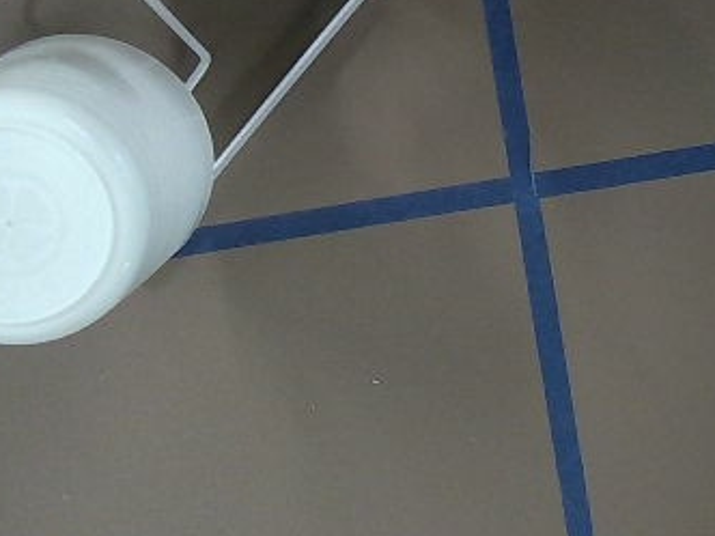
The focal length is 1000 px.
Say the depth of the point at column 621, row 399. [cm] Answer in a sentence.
From where the picture was taken, the point at column 621, row 399 is about 37.7 cm away.
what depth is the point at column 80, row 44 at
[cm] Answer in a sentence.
The distance between the lens and the point at column 80, row 44 is 27.4 cm.
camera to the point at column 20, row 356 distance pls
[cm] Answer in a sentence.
The point at column 20, row 356 has a depth from the camera of 39.4 cm.
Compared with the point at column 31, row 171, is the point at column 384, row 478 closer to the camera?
Nope
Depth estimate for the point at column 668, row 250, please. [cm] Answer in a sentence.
The point at column 668, row 250 has a depth from the camera of 37.0 cm.
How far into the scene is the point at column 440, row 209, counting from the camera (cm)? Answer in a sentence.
From the lens, the point at column 440, row 209 is about 37.5 cm away.
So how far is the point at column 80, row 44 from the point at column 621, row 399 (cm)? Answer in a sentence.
The point at column 621, row 399 lies at a distance from the point at column 80, row 44 of about 23.1 cm.
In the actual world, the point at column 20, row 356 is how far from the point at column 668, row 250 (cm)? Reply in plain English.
Straight-line distance, the point at column 20, row 356 to the point at column 668, row 250: 24.9 cm.
